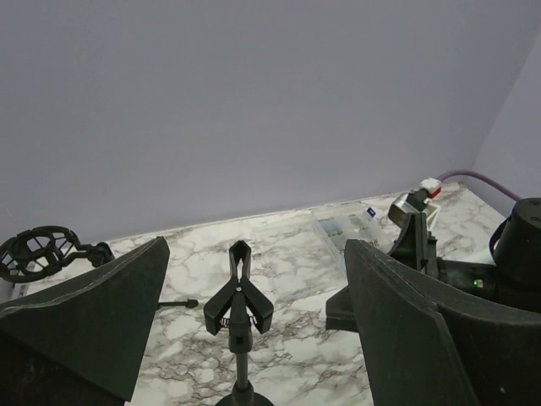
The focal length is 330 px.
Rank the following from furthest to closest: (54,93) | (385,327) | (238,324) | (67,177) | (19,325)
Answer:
(67,177) > (54,93) > (238,324) > (385,327) > (19,325)

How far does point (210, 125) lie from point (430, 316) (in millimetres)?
618

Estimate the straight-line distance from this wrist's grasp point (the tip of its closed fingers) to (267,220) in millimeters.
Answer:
650

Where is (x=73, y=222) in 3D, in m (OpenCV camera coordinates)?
(-0.410, 0.033, 0.677)

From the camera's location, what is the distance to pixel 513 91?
2.703ft

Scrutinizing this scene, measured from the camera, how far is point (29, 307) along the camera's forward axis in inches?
2.75

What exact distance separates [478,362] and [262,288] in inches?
23.56

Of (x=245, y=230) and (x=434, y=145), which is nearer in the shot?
(x=245, y=230)

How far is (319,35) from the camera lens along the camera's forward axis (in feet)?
1.963

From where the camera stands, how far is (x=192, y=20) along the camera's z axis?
523mm

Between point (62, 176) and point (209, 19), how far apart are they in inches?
15.30

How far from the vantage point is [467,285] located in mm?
306

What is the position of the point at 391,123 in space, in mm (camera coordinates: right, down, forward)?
(280, -197, 776)

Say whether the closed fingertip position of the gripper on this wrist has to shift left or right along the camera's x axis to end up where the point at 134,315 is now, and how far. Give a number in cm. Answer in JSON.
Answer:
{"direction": "left", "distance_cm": 4.1}

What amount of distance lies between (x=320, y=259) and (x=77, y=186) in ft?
1.666

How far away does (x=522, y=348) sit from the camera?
49mm

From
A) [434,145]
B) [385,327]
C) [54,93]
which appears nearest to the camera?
[385,327]

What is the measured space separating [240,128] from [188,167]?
0.438 feet

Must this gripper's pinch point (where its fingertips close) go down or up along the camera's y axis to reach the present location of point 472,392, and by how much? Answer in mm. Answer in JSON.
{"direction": "down", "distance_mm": 17}

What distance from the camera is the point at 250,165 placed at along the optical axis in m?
0.726

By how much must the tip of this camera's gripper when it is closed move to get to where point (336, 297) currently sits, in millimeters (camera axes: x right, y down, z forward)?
(64, 63, 152)

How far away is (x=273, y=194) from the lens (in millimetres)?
798

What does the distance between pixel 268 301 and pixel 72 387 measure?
0.586 ft

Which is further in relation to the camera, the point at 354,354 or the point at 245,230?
the point at 245,230

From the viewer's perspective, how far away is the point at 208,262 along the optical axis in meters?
0.683

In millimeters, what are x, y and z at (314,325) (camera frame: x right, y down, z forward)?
(74, 208, 582)

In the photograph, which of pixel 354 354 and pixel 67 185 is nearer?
pixel 354 354
